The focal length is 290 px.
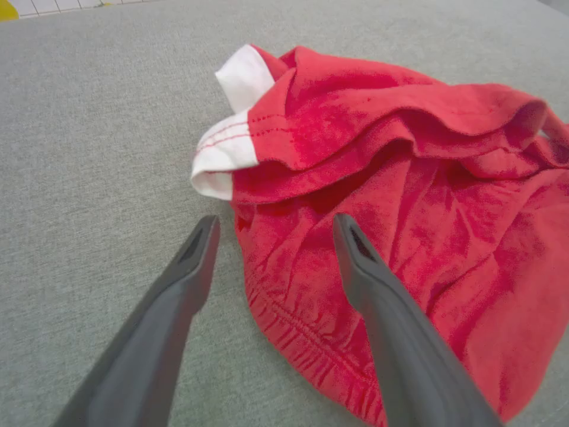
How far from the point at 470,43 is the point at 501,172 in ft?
0.742

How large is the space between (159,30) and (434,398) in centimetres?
31.7

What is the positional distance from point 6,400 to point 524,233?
0.826 feet

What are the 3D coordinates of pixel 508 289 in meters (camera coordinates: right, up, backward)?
(0.107, -0.036, -0.144)

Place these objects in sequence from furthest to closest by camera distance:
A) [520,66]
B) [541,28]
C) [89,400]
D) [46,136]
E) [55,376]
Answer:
[541,28] → [520,66] → [46,136] → [55,376] → [89,400]

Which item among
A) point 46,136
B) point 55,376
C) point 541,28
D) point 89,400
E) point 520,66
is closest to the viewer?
point 89,400

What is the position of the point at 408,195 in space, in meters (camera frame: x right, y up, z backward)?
(0.058, 0.009, -0.139)

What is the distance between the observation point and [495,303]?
13.8 centimetres

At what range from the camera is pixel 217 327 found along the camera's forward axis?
131mm

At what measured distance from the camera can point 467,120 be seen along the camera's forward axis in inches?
4.70

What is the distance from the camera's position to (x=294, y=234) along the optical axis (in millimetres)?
128

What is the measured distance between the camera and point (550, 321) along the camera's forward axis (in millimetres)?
139

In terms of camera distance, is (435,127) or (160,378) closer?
(160,378)

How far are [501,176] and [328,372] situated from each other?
142 mm

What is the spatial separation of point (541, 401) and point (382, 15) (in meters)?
0.366

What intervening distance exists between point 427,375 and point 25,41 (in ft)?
1.153

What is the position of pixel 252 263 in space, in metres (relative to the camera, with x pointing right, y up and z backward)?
(-0.015, -0.022, -0.131)

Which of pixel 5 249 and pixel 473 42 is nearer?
pixel 5 249

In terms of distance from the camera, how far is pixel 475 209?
0.160m

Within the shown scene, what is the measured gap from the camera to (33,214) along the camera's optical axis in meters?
0.139

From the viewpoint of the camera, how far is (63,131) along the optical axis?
16.8 cm

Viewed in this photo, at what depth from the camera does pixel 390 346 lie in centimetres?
6.7
